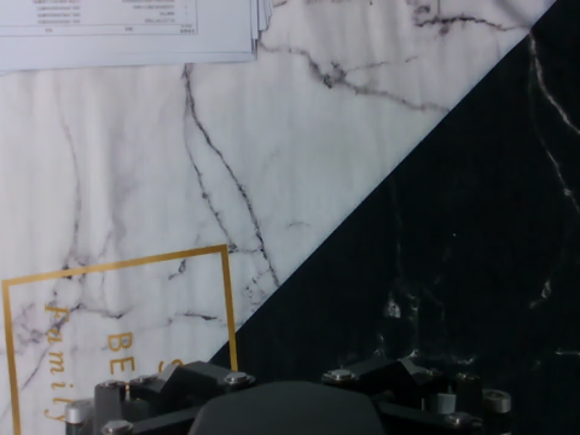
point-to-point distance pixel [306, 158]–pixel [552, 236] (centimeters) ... 20
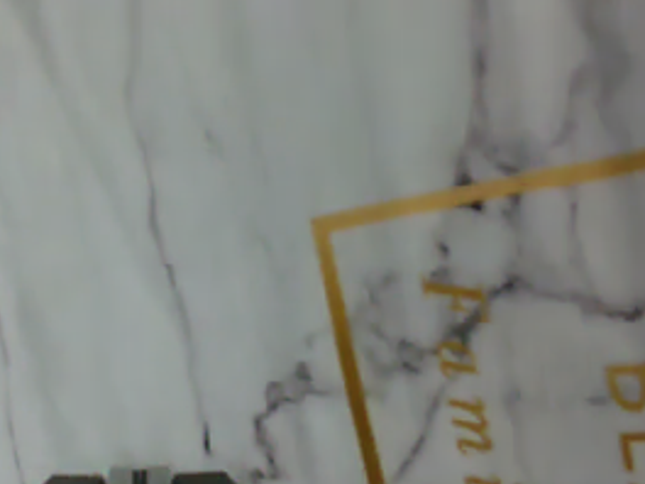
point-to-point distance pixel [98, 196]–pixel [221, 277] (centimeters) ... 5
